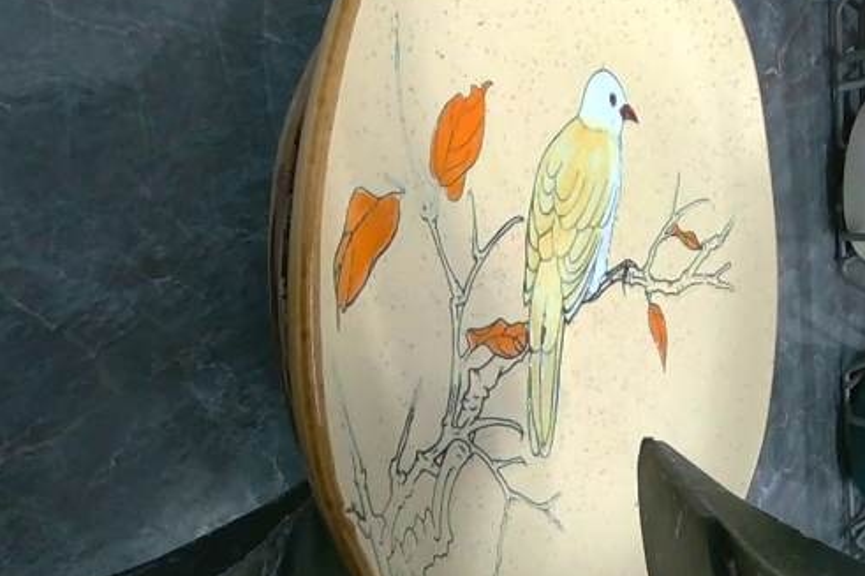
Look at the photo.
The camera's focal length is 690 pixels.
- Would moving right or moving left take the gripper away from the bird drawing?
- Left.
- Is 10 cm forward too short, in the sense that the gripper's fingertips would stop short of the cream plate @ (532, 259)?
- No.
